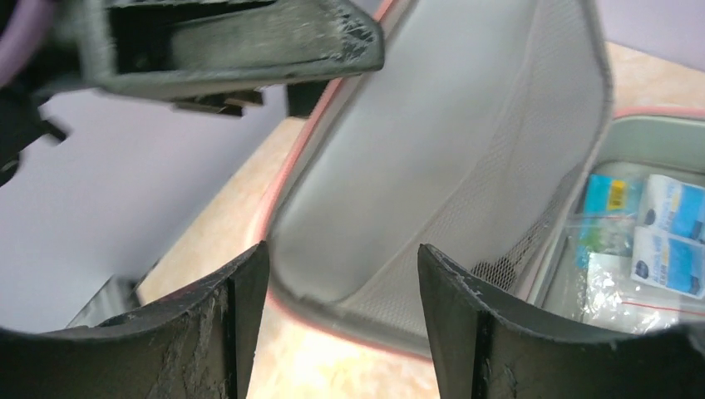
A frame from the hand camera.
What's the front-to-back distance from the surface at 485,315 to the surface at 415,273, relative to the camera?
Approximately 115 millimeters.
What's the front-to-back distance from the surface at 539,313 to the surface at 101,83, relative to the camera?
Approximately 24 millimeters.
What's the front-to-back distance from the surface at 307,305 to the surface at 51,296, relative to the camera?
Approximately 434 millimeters.
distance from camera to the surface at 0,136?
Approximately 167 millimeters.
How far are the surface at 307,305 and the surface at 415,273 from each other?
Approximately 61 millimeters.
